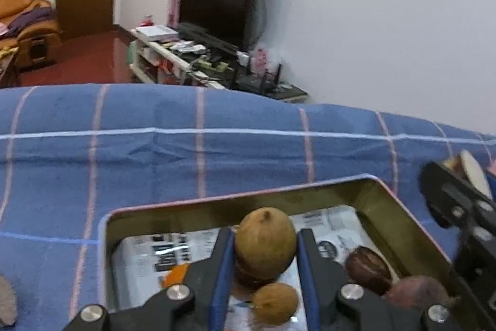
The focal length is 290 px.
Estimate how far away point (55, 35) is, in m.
2.17
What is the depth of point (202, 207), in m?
0.17
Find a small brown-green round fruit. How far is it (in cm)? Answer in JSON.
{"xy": [266, 237], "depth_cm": 10.6}
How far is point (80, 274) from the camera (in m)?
0.15
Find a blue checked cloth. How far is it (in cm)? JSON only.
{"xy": [56, 177], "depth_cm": 19.0}
